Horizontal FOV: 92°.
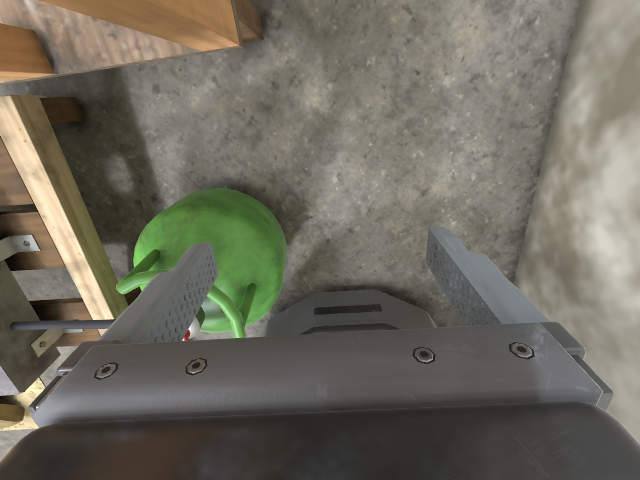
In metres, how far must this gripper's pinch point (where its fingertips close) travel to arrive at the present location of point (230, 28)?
0.250

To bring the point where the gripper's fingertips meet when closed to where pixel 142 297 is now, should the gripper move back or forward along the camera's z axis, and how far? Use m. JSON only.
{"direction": "back", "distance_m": 0.045}

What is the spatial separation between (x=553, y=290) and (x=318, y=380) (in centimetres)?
71.1

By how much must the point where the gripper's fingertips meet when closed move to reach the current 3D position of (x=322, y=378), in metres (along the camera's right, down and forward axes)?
(0.001, 0.023, -0.099)

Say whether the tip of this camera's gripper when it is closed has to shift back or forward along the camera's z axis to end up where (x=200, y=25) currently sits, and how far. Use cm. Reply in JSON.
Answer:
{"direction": "forward", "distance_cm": 5.1}

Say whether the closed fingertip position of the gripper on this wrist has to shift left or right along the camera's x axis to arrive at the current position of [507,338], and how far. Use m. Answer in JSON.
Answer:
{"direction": "right", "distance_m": 0.043}

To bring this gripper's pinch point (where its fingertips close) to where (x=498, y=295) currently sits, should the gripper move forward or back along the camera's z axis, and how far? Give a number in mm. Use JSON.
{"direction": "back", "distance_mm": 61}

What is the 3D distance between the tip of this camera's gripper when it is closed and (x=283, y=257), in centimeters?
40.8

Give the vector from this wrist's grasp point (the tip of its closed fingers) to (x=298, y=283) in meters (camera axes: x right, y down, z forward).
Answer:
(-0.051, 0.098, 0.579)

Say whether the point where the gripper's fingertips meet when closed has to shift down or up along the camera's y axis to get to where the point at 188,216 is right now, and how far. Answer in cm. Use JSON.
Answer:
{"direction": "up", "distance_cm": 4.2}

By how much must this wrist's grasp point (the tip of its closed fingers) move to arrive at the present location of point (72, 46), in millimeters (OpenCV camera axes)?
(-252, -204, 154)

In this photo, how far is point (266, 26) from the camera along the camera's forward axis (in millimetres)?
518

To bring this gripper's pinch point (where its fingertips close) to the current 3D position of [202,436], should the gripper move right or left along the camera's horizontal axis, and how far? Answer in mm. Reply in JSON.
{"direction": "left", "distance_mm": 20}

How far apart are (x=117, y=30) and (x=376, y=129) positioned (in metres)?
0.415

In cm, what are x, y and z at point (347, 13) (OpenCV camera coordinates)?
(4.5, -37.1, 51.0)

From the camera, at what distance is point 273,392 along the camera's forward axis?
0.062m

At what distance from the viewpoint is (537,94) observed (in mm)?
561

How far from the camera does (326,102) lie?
1.865 feet

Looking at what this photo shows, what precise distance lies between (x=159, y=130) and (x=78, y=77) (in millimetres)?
153

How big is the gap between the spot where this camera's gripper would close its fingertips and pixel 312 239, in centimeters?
52.8
